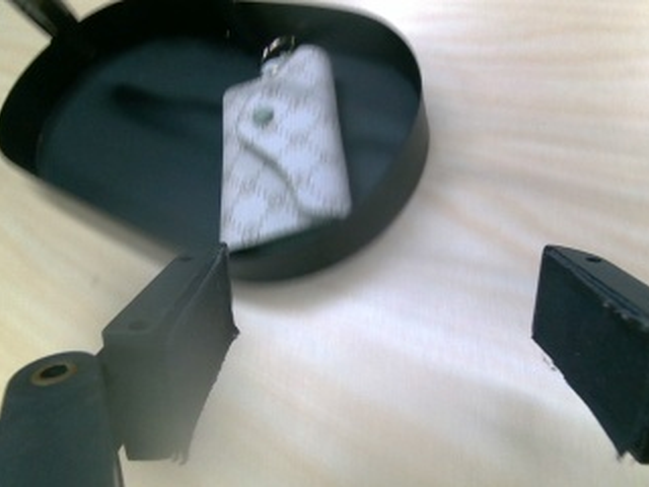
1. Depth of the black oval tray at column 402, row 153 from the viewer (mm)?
178
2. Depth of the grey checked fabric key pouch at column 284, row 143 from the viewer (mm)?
202
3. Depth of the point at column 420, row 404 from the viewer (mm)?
157
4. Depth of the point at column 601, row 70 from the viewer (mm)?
198
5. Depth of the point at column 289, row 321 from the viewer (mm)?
189
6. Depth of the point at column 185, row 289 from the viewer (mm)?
81
